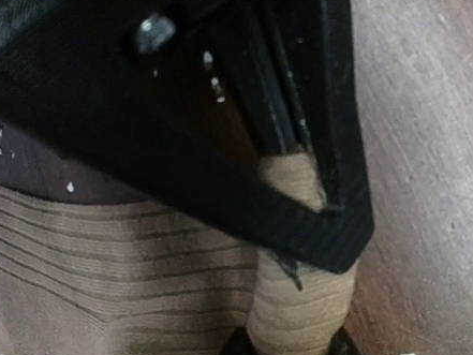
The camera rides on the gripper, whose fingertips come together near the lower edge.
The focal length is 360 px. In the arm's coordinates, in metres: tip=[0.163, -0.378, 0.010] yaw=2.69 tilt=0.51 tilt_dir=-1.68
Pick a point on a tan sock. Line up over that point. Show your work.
Tan sock: pixel (120, 301)
Where the gripper would land: (289, 344)
Error right in the picture ~ -0.056 m
Error up in the picture ~ 0.006 m
Picture right, in the arm's axes = (cos(yaw), sin(yaw)) = (cos(2.69), sin(2.69)) = (-0.900, 0.436)
Picture up, in the arm's axes = (-sin(yaw), cos(yaw)) = (-0.436, -0.900)
Move = error right * picture right + error up * picture up = -0.056 * (-0.900, 0.436) + 0.006 * (-0.436, -0.900) = (0.048, -0.030) m
New position = tip + move = (0.163, -0.378) + (0.048, -0.030) = (0.211, -0.408) m
Distance to move = sqrt(0.048**2 + (-0.030)**2) = 0.057 m
Lined up before the move (within 0.02 m)? 0.057 >= 0.02, so no
